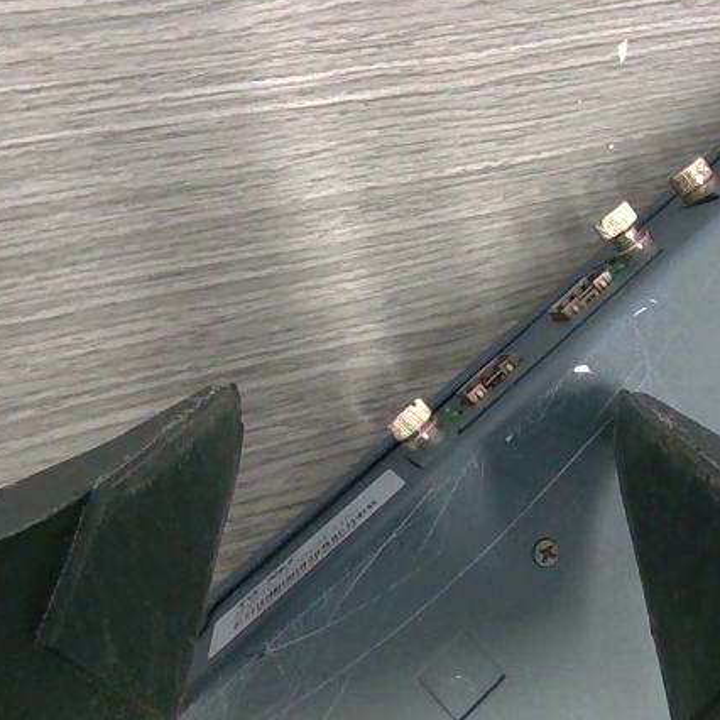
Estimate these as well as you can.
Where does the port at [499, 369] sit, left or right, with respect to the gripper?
Right.
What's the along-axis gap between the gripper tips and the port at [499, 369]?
16 millimeters.
